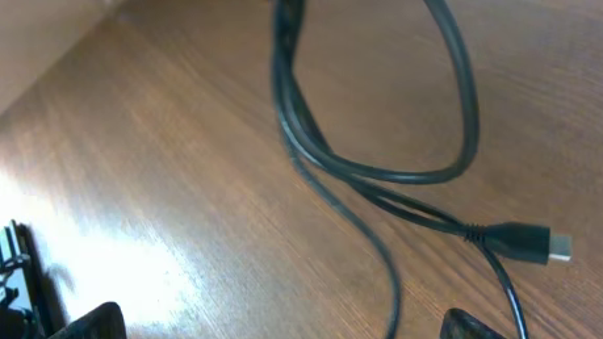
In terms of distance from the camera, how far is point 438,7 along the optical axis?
0.47 m

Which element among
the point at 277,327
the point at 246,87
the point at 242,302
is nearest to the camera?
the point at 277,327

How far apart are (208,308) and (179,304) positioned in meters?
0.04

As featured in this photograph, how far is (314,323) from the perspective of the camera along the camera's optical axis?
0.35 meters

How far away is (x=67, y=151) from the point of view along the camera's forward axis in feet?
2.13

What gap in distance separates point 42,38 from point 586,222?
90.8cm

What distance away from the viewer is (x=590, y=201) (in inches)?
12.48

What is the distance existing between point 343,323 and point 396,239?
8.2 centimetres

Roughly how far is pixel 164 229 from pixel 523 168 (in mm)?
364

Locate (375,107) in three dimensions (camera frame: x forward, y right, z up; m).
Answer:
(0.446, 0.076, 0.064)

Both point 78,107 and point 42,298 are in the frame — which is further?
point 78,107

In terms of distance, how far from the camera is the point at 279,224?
41.8cm

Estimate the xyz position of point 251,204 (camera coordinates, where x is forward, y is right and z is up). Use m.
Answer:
(0.445, -0.053, -0.037)

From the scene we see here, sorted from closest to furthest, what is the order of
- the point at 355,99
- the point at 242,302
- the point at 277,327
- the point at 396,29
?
the point at 277,327
the point at 242,302
the point at 355,99
the point at 396,29

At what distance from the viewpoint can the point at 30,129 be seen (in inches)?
29.16

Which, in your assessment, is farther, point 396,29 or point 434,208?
point 396,29

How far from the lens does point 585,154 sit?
1.102ft

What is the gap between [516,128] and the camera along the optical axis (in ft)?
1.22

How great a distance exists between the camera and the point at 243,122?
0.52 m

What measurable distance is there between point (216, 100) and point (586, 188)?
41.6cm

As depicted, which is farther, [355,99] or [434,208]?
[355,99]

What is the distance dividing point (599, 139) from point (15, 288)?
0.61m

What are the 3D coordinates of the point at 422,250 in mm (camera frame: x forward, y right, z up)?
(347, 97, -65)
